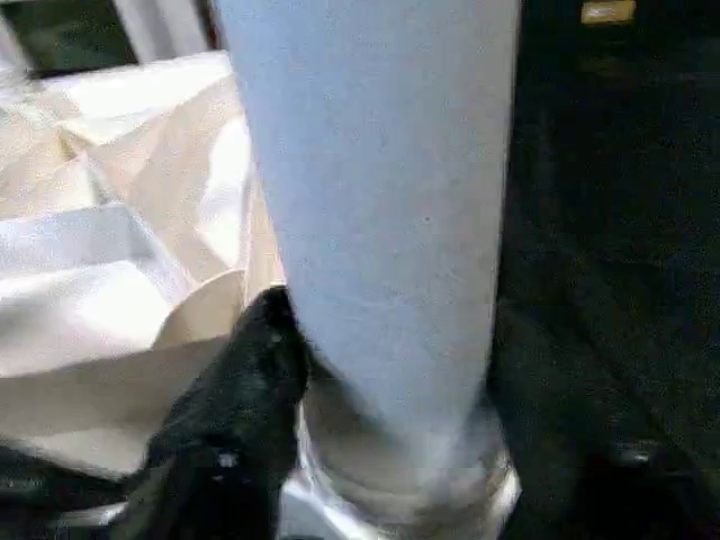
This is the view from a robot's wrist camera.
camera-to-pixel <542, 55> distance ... 595 millimeters
